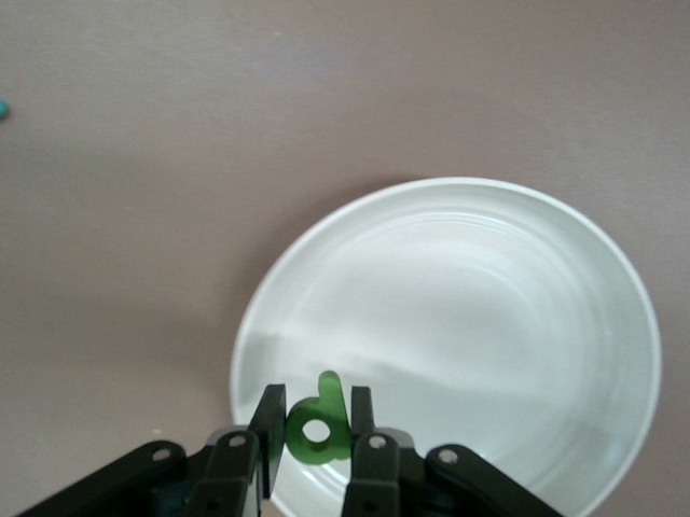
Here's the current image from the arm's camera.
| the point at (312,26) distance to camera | 18.4 cm |
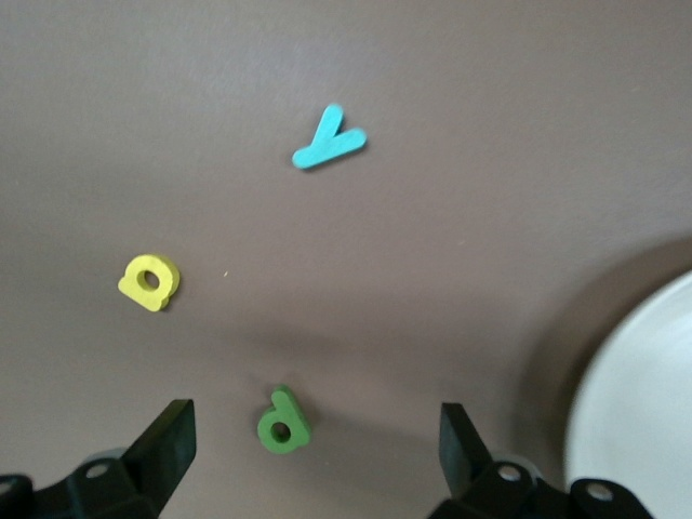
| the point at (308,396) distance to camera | 21.9 cm |
